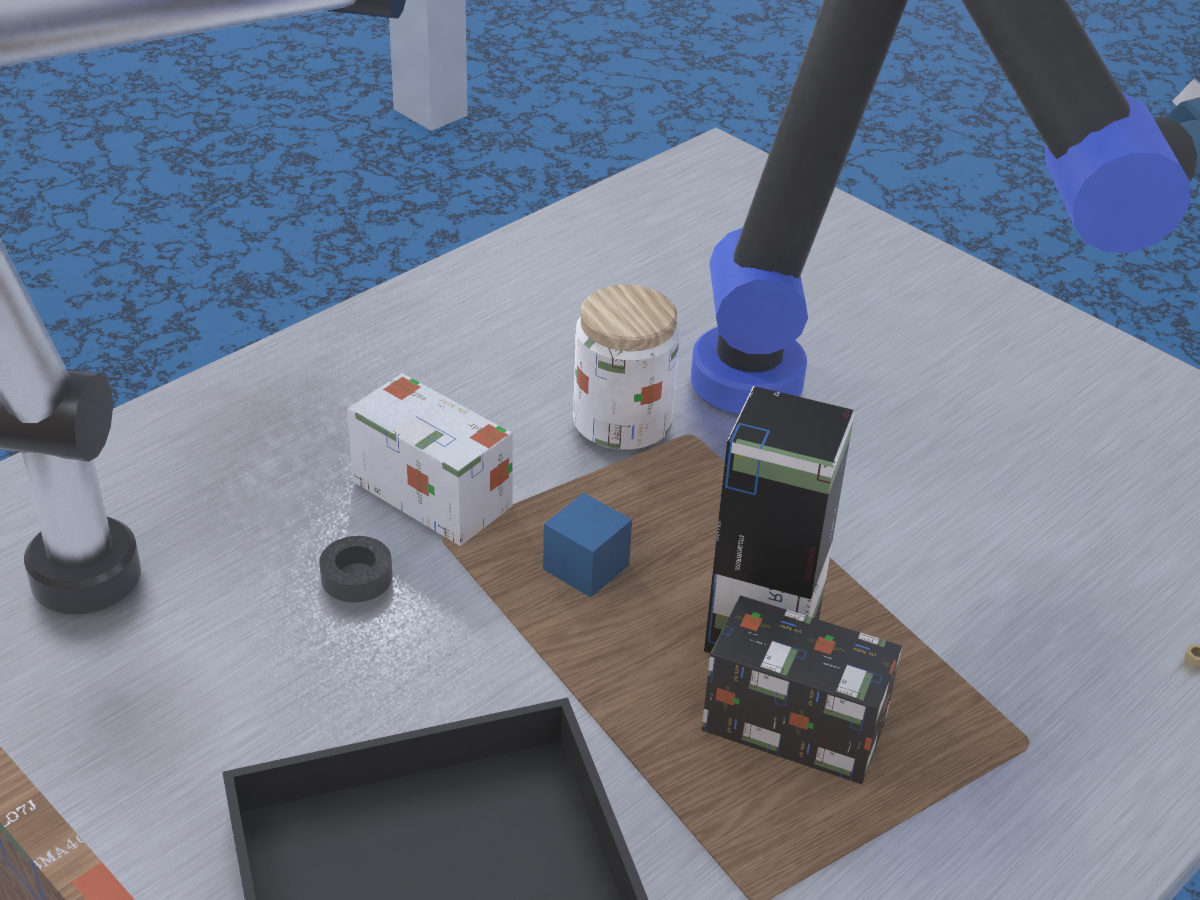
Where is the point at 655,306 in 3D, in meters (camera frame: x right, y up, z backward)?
(0.047, 0.122, -1.388)

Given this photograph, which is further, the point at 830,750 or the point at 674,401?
the point at 674,401

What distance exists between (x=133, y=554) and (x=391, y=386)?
249 millimetres

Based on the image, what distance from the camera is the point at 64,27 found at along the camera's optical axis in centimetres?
97.8

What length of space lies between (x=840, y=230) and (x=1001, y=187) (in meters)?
1.999

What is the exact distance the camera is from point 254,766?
43.20 inches

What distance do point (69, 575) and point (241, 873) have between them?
0.323 meters

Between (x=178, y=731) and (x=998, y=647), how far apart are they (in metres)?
0.620

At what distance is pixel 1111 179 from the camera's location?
3.616 ft

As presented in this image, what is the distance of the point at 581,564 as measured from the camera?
127.4 centimetres

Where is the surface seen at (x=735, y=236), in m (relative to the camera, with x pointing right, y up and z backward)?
(0.121, 0.190, -1.453)

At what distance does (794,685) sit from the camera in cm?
112.0

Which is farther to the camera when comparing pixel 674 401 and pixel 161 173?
pixel 161 173

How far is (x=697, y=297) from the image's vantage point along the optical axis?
5.321 ft

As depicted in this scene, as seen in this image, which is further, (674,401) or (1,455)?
(1,455)

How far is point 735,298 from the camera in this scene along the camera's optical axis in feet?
4.604

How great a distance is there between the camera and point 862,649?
1142mm

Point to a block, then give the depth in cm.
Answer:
(587, 544), 126.3 cm
